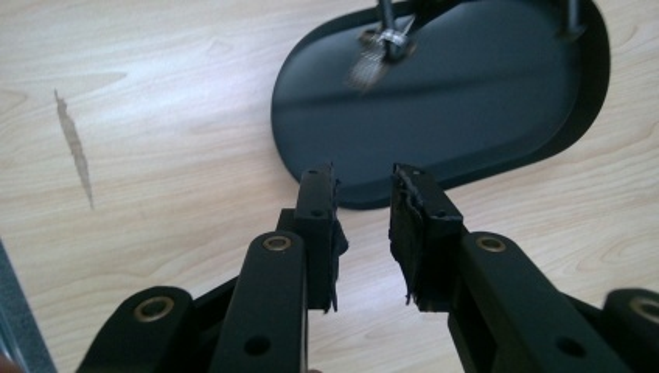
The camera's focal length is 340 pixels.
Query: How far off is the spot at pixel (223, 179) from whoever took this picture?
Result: The depth is 11.1 in.
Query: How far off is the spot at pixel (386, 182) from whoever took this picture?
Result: The depth is 12.0 in.
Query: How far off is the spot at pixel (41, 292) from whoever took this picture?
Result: The depth is 10.7 in.
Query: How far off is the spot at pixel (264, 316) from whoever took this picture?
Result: The depth is 2.1 in.
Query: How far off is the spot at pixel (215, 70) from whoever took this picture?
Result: The depth is 10.6 in.
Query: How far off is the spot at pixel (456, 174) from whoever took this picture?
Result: The depth is 12.3 in.
